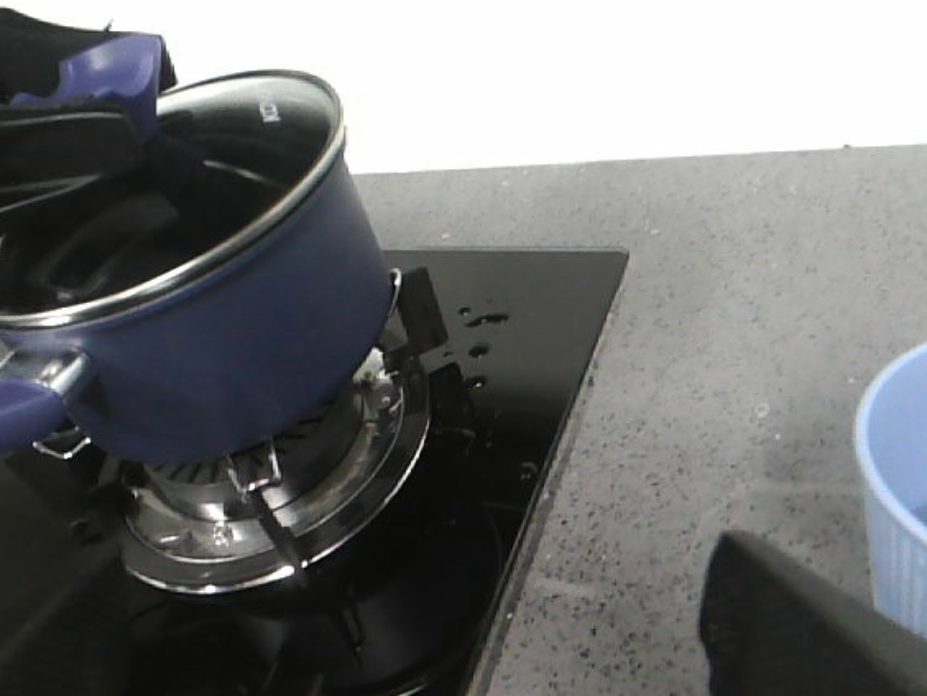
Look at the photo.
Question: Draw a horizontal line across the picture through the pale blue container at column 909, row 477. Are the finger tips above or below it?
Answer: Below.

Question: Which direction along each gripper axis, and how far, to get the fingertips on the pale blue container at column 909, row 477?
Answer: Right by 14.3 cm; down by 4.0 cm; forward by 11.1 cm.

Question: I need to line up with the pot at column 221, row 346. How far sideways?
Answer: Left by 6.7 cm.

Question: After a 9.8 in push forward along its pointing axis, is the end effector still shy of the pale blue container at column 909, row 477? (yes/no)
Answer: No.

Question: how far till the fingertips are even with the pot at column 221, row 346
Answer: 16.3 cm.

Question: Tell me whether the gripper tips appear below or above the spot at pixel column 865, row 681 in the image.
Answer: Above.

